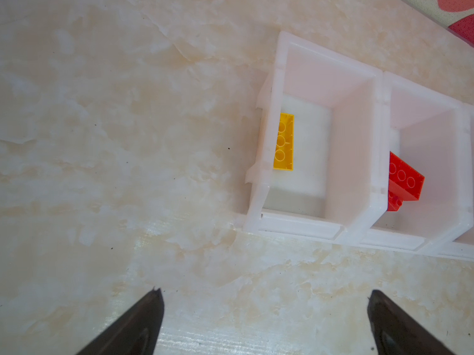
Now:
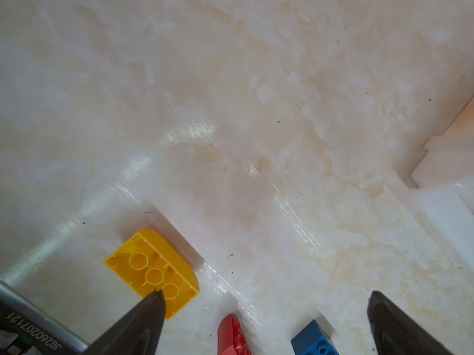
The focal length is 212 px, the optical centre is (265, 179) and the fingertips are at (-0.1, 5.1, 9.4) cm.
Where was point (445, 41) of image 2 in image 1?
[214, 106]
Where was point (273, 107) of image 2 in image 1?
[100, 241]
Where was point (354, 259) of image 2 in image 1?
[248, 299]
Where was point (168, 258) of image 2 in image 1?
out of view
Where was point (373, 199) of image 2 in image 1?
[232, 244]
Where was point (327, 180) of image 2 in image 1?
[183, 259]
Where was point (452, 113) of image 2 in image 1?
[253, 144]
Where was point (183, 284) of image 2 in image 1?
out of view
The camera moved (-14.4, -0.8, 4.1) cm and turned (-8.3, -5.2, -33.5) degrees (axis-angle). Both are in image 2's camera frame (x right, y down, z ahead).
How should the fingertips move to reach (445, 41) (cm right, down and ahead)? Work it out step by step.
In image 1: (214, 106)
Lens distortion: small
Corrected for the turn = (214, 106) rotated by (8.3, 5.2, 33.5) degrees = (291, 60)
Disparity in x = 291 - 445 = -154 px
Pixels from centre = 291 - 265 = 26 px
Depth = (focal length × move right - pixels from centre × move ahead) / disparity = (212 × (-14.4) - 26 × 4.1) / (-154) = (-3052.8 - 106.6) / (-154) = -3159.4 / (-154) = 20.5 cm
Right of the camera ≈ 17.5 cm
Down from the camera ≈ -12.6 cm
From the fingertips = (right, down, depth) - fingertips = (17.5, -12.6, 20.5) - (-0.1, 5.1, 9.4) = (17.6, -17.7, 11.1) cm
Between the fingers? no
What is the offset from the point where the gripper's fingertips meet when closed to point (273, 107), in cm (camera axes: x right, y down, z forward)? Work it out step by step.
In image 1: (100, 241)
Lens distortion: small
Corrected for the turn = (100, 241) rotated by (8.3, 5.2, 33.5) degrees = (130, 119)
Disparity in x = 130 - 273 = -143 px
Pixels from centre = 130 - 265 = -135 px
Depth = (focal length × move right - pixels from centre × move ahead) / disparity = (212 × (-14.4) - (-135) × 4.1) / (-143) = (-3052.8 - (-553.5)) / (-143) = -2499.3 / (-143) = 17.5 cm
Right of the camera ≈ 0.7 cm
Down from the camera ≈ -5.6 cm
From the fingertips = (right, down, depth) - fingertips = (0.7, -5.6, 17.5) - (-0.1, 5.1, 9.4) = (0.8, -10.7, 8.1) cm
Between the fingers? no
